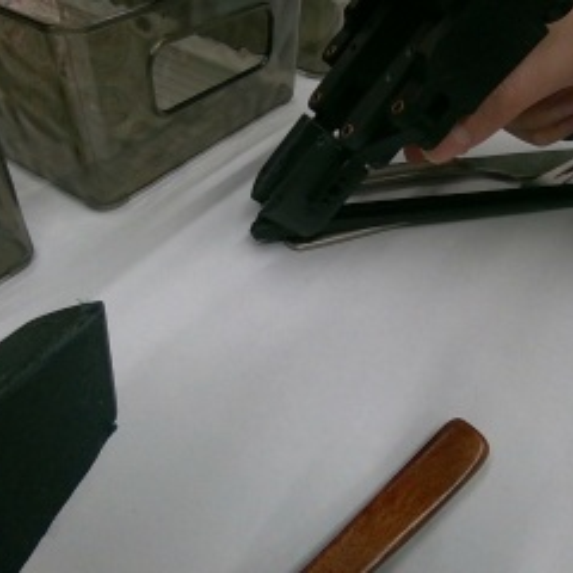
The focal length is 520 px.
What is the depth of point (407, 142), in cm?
17.9
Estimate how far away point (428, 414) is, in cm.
17.3
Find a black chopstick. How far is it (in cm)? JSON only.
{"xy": [514, 201], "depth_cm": 25.3}
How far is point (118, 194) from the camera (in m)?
0.223
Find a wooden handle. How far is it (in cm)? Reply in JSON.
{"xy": [402, 502], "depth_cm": 14.6}
